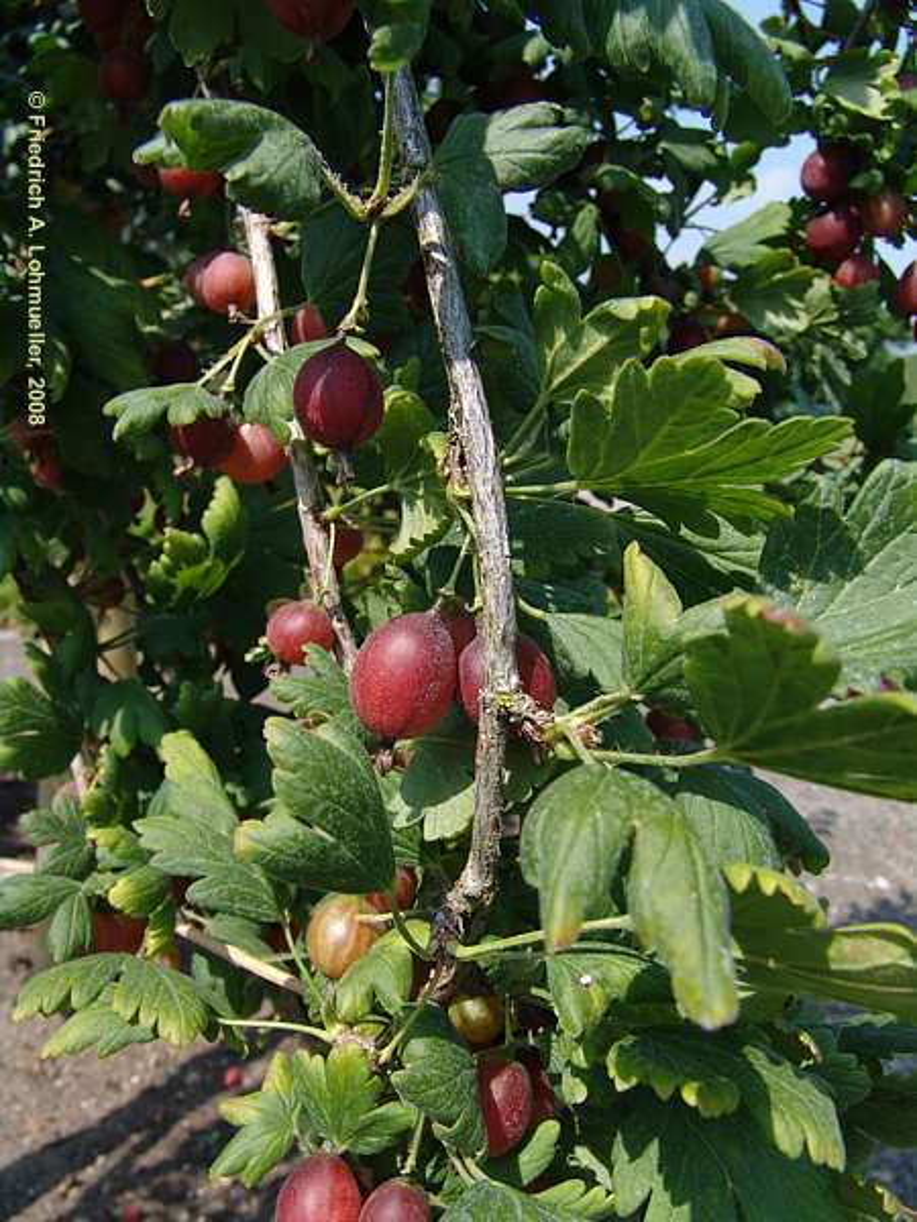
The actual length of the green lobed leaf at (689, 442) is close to 4.2 centimeters.
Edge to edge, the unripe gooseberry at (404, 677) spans 1.7 centimeters.
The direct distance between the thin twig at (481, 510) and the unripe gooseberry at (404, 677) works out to 3.0 centimeters.
